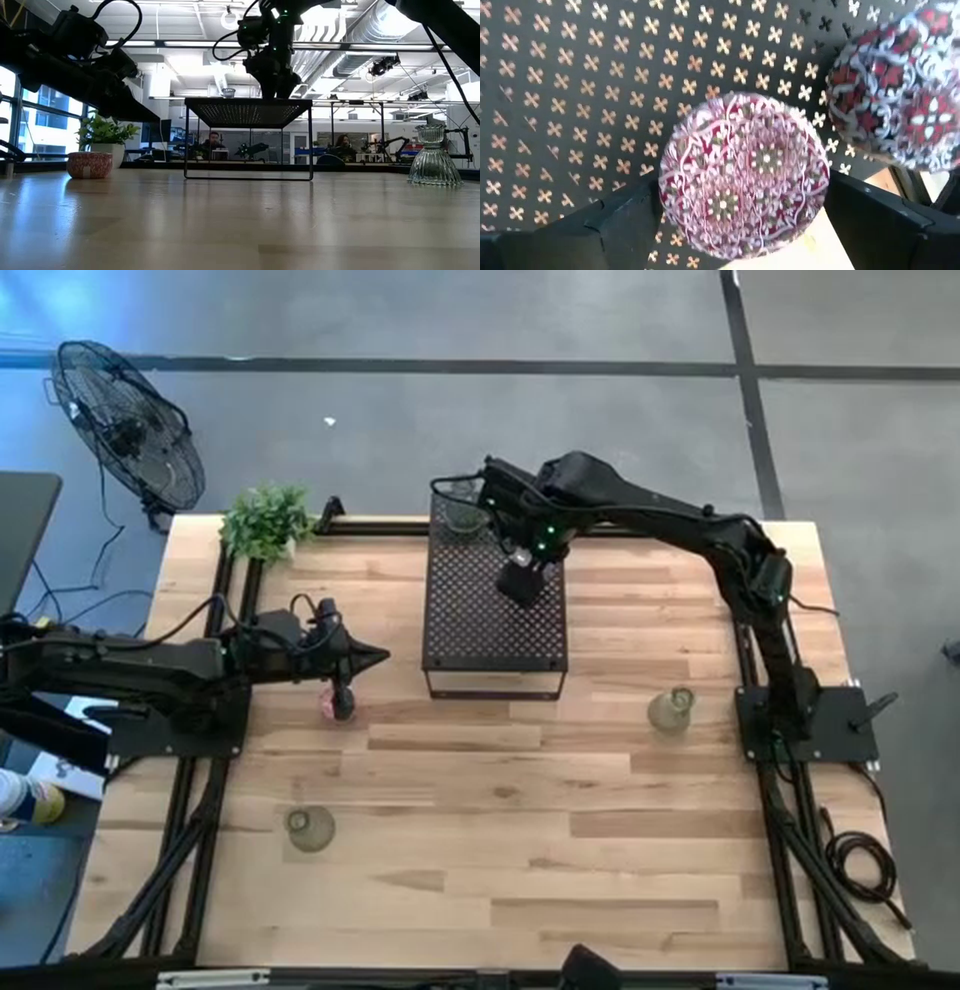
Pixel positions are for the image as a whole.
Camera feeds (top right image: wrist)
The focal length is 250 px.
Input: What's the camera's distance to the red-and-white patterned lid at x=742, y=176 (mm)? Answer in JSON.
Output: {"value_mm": 85}
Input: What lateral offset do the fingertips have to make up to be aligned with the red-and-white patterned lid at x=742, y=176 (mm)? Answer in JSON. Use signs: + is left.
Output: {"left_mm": 4}
